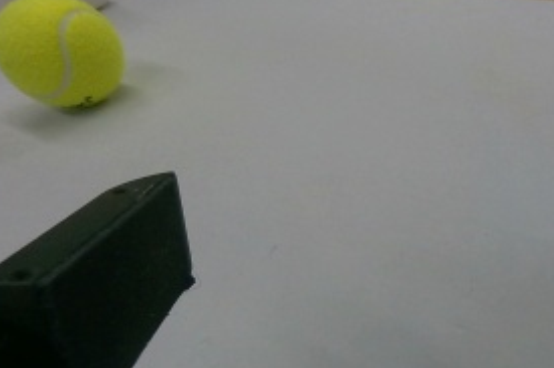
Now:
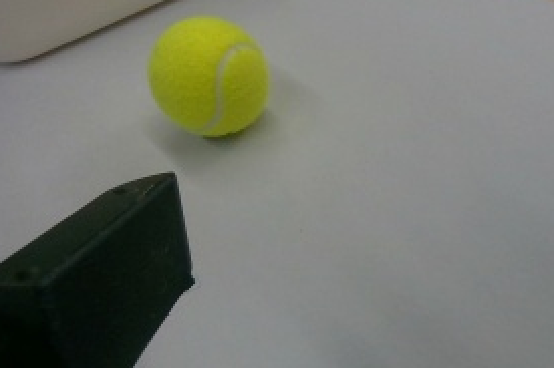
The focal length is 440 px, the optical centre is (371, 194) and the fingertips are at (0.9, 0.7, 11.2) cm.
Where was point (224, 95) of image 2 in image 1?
[71, 52]
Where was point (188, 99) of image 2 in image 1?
[33, 58]
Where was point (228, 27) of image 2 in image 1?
out of view
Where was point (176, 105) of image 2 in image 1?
[21, 68]
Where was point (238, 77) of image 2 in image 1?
[83, 34]
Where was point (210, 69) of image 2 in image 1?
[52, 26]
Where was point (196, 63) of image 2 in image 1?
[36, 22]
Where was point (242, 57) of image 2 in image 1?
[85, 18]
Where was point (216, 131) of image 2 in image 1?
[71, 97]
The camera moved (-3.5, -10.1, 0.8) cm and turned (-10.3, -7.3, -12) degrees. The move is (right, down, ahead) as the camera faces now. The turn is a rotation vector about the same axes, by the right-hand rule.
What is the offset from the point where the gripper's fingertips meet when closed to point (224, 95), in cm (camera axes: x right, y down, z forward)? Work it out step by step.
Match in image 1: (71, 52)
Lens distortion: small
With the camera's turn undone = (71, 52) rotated by (10.3, 7.3, 12) degrees = (168, -83)
Disparity in y = -83 − 95 = -178 px
Pixels from centre = -83 − 194 = -277 px
Depth = (focal length × move down − pixels from centre × move ahead) ÷ disparity = (440 × (-10.1) − (-277) × 0.8) ÷ (-178) = (-4444 − (-221.6)) ÷ (-178) = -4222.4 ÷ (-178) = 23.7 cm
Right of the camera = (x − centre x) × depth ÷ focal length = (224 − 371) × 23.7 ÷ 440 = -7.9 cm
Down from the camera = (y − centre y) × depth ÷ focal length = (95 − 194) × 23.7 ÷ 440 = -5.3 cm
Offset = (right, down, depth) − fingertips = (-7.9, -5.3, 23.7) − (0.9, 0.7, 11.2) = (-8.8, -6.0, 12.5) cm
Between the fingers? no
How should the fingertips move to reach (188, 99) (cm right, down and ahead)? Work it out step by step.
Match in image 1: (33, 58)
Lens distortion: small
With the camera's turn undone = (33, 58) rotated by (10.3, 7.3, 12) degrees = (133, -83)
Disparity in y = -83 − 99 = -182 px
Pixels from centre = -83 − 194 = -277 px
Depth = (focal length × move down − pixels from centre × move ahead) ÷ disparity = (440 × (-10.1) − (-277) × 0.8) ÷ (-182) = (-4444 − (-221.6)) ÷ (-182) = -4222.4 ÷ (-182) = 23.2 cm
Right of the camera ≈ -9.8 cm
Down from the camera ≈ -5.1 cm
Offset = (right, down, depth) − fingertips = (-9.8, -5.1, 23.2) − (0.9, 0.7, 11.2) = (-10.7, -5.8, 12.0) cm
Between the fingers? no
